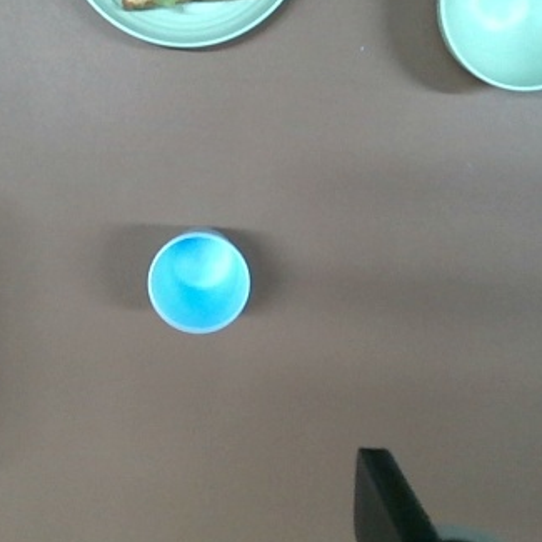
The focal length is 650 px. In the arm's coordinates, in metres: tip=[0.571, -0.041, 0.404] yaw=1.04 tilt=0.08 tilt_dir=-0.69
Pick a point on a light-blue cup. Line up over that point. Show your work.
Light-blue cup: at (199, 274)
Going straight down, the gripper lands at: (201, 235)
Gap right in the image ≈ -0.002 m
Gap up in the image ≈ -0.036 m
Image right, in the arm's axes = (cos(yaw), sin(yaw)) = (cos(1.04), sin(1.04)) = (0.506, 0.862)
Image up, in the arm's axes = (-sin(yaw), cos(yaw)) = (-0.862, 0.506)
Move = gap right × image right + gap up × image up = -0.002 × (0.506, 0.862) + (-0.036) × (-0.862, 0.506) = (0.030, -0.020) m
New position = tip + move = (0.571, -0.041) + (0.030, -0.020) = (0.601, -0.061) m
Distance to move = √(0.030² + (-0.020)²) = 0.036 m
Lined up to begin with (within 0.02 m)? 0.036 ≥ 0.02, so no
